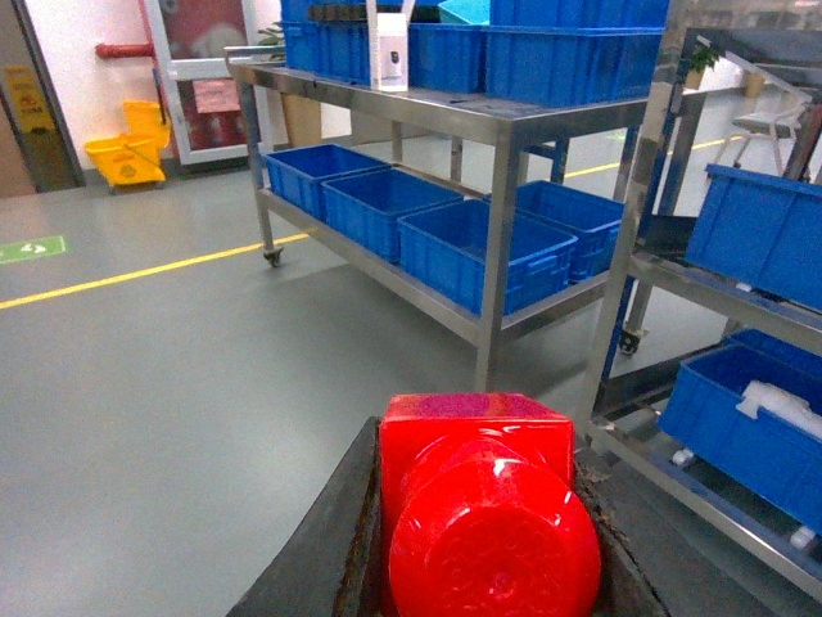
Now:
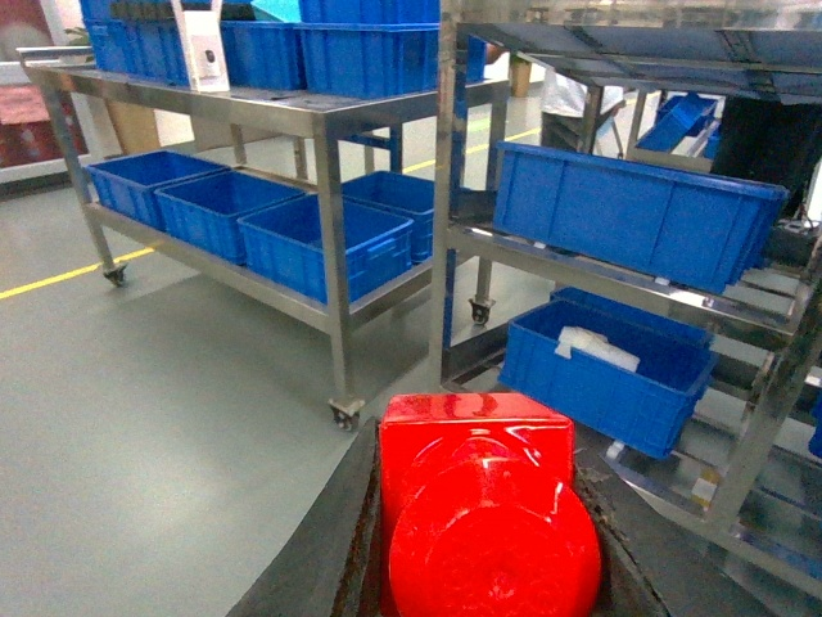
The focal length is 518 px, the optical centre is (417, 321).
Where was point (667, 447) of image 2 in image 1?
out of view
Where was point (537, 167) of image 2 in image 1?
[756, 198]
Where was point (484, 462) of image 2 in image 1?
moved
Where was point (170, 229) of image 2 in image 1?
[330, 220]
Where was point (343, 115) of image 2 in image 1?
[531, 123]
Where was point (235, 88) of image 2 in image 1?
[412, 88]
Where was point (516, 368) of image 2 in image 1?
[682, 417]
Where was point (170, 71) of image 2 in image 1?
[353, 70]
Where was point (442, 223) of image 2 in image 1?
[625, 247]
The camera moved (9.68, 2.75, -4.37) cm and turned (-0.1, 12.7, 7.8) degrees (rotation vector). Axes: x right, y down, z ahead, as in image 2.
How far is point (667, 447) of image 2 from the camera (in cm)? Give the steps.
Same point in image 1: out of view, so can't triangulate
Depth: about 109.2 cm
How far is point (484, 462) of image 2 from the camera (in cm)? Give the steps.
Same point in image 1: it moved, so can't triangulate
Depth: about 7.8 cm
